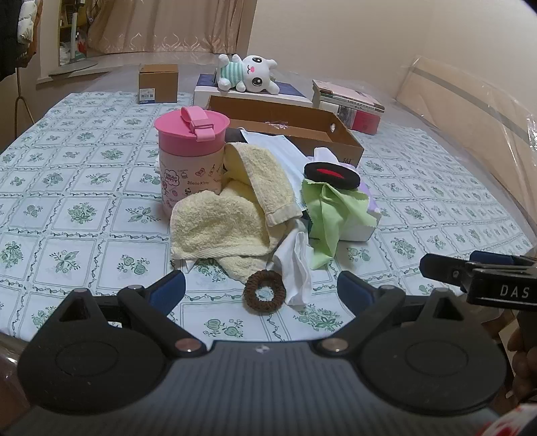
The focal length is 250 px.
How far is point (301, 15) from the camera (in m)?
1.19
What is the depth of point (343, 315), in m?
0.26
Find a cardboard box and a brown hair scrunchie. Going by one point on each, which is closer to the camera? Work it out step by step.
Cardboard box: pixel (159, 79), depth ≈ 62.5 cm
Brown hair scrunchie: pixel (261, 277), depth ≈ 26.9 cm
Compare the depths: 26.9 < 62.5
Closer to the camera: brown hair scrunchie
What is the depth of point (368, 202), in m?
0.31
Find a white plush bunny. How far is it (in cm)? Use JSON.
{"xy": [248, 74], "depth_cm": 64.3}
